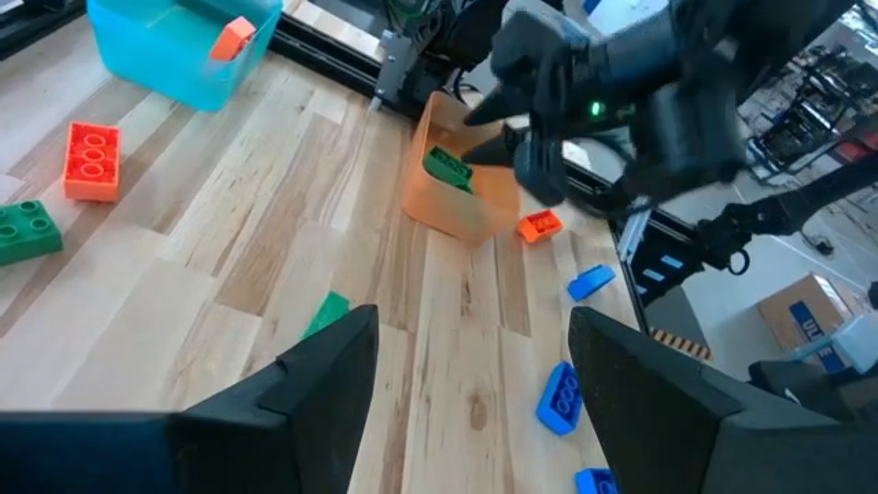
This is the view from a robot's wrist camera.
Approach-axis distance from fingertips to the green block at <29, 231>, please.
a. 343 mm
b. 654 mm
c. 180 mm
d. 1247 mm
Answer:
c
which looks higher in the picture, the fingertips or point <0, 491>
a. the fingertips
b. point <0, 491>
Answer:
a
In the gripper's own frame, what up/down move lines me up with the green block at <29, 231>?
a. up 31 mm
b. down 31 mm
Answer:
b
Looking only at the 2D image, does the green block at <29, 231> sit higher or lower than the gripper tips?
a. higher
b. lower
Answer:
a
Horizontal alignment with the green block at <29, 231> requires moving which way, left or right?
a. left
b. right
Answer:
a
